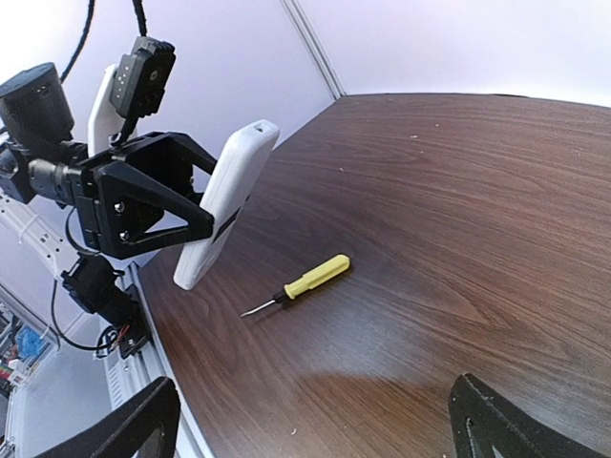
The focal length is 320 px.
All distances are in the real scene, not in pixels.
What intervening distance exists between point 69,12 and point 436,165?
788 mm

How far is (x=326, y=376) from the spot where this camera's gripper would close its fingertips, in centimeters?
21.5

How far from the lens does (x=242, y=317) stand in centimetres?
40.1

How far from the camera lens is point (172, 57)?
18.5 centimetres

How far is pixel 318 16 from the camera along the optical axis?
73.7 centimetres

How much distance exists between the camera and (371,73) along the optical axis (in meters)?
0.765

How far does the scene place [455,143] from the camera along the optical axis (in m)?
0.459

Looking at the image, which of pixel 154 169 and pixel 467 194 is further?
pixel 467 194

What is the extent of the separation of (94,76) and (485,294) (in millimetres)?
777

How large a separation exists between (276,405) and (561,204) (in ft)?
1.225

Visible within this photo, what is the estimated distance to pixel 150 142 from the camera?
21.7 cm

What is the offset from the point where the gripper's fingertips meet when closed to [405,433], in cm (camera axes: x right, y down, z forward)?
(7.4, 11.0, 12.2)

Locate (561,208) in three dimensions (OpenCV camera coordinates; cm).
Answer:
(27.9, -2.1, 28.4)

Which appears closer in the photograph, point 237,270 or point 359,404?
point 359,404

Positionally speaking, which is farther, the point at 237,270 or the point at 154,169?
the point at 237,270

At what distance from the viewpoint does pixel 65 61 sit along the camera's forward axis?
48.3 cm

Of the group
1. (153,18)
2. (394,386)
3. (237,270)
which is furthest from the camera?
(153,18)

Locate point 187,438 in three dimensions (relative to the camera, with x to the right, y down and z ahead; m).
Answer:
(-0.137, 0.236, 0.291)

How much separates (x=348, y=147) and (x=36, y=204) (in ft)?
2.072

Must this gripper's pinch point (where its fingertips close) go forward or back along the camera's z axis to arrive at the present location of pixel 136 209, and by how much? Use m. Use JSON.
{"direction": "forward", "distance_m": 0.098}

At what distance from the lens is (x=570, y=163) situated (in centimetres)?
31.6

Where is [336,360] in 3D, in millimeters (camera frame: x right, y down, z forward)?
(25, 129, 296)

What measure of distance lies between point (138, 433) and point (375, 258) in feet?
1.083

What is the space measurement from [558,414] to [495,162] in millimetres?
327

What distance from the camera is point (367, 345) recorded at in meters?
0.294

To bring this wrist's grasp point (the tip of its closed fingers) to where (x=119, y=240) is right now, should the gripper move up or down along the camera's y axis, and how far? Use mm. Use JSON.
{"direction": "up", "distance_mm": 45}

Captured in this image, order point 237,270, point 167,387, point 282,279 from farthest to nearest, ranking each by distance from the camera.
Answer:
point 237,270
point 282,279
point 167,387
